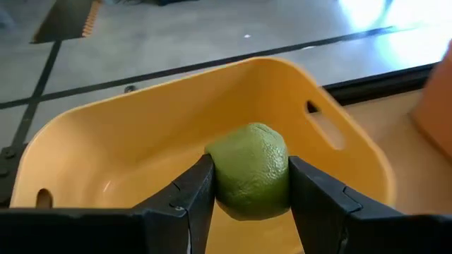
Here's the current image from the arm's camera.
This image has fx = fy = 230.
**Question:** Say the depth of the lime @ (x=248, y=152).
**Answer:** Around 97 millimeters

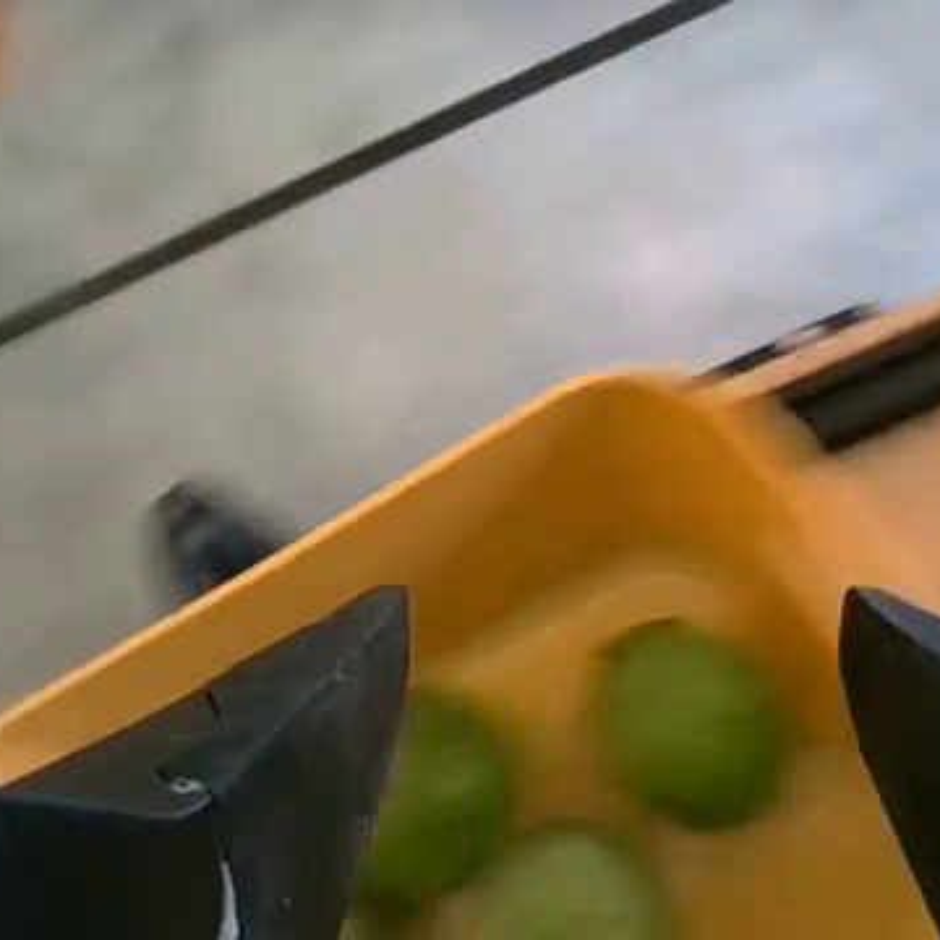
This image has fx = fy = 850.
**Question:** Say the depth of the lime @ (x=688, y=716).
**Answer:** Around 194 millimeters

